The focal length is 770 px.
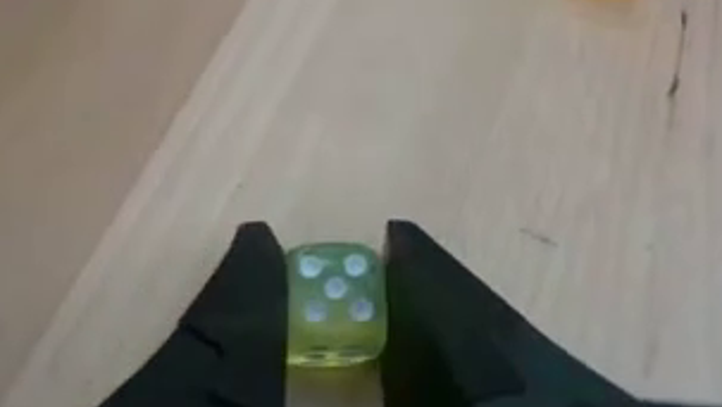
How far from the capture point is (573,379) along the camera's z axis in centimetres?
7.1

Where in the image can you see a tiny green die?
[332, 303]

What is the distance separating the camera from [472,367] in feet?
0.236

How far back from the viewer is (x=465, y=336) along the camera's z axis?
77mm

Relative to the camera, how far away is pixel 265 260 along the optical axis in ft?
0.306

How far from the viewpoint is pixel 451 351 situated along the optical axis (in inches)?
2.94

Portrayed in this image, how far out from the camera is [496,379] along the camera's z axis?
0.070 metres

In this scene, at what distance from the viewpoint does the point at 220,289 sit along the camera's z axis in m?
0.084
